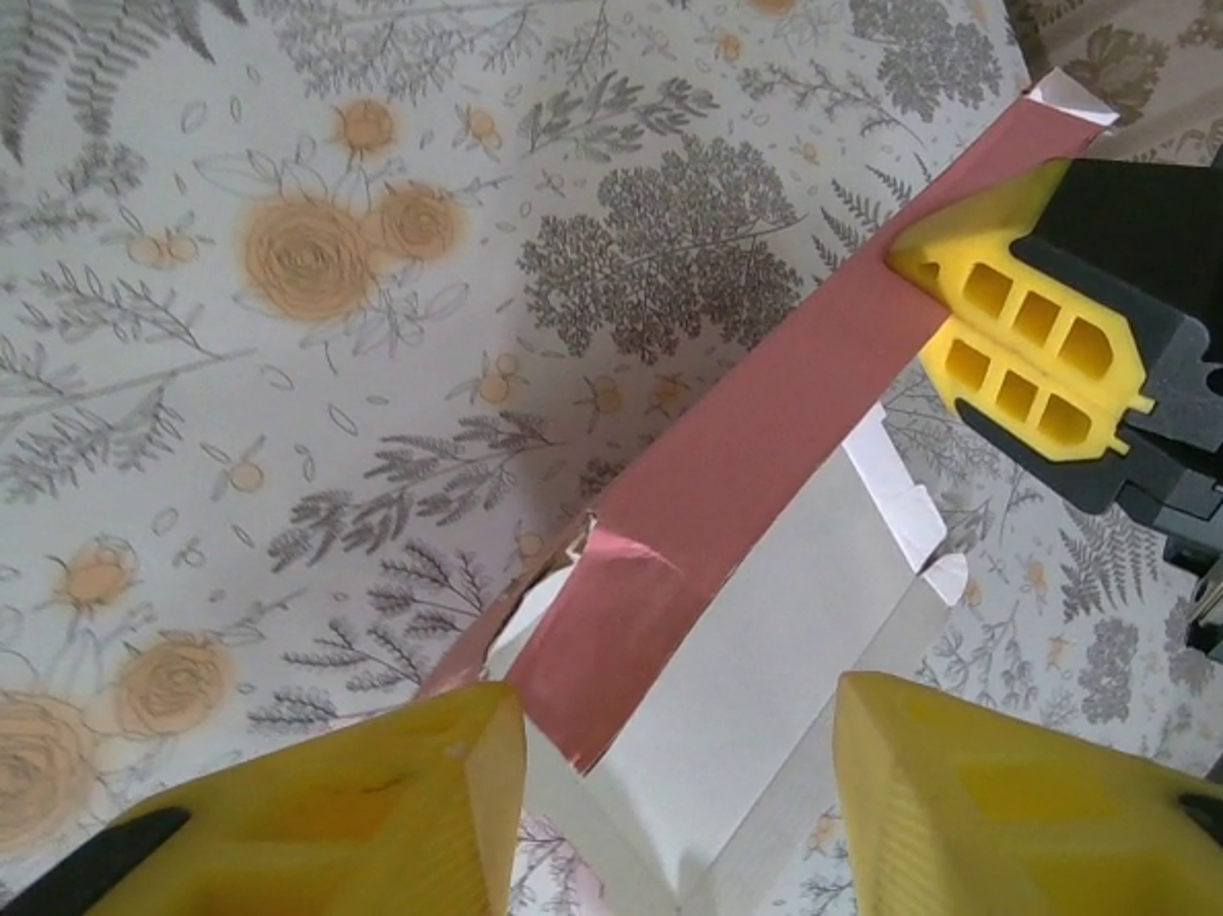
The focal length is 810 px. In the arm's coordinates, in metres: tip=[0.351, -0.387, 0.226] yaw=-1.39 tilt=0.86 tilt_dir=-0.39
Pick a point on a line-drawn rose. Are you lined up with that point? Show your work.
Line-drawn rose: pixel (48, 746)
Where the gripper would land if it went straight down: (555, 694)
Gap right in the picture: about -0.076 m
Gap up in the picture: about -0.022 m
Picture right, in the arm's axes = (cos(yaw), sin(yaw)) = (cos(-1.39), sin(-1.39)) = (0.180, -0.984)
Picture up, in the arm's axes = (-sin(yaw), cos(yaw)) = (0.984, 0.180)
Move = gap right * picture right + gap up * picture up = -0.076 * (0.180, -0.984) + (-0.022) * (0.984, 0.180) = (-0.035, 0.071) m
Goal = tip + move = (0.351, -0.387) + (-0.035, 0.071) = (0.316, -0.316) m
Distance to move = sqrt((-0.035)^2 + 0.071^2) = 0.079 m
Lined up (within 0.02 m)? 0.079 >= 0.02, so no
